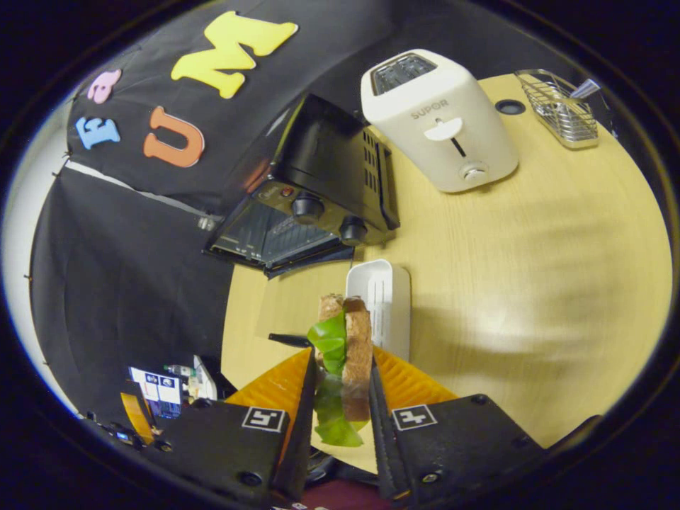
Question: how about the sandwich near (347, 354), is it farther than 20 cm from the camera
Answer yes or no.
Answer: No

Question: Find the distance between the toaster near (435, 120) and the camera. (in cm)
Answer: 16.2 cm

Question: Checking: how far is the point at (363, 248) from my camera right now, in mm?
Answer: 359 mm

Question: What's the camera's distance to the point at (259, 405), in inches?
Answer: 2.8 in

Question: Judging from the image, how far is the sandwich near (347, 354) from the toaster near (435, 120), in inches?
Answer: 8.8 in

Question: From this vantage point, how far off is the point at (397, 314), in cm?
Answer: 24.0 cm

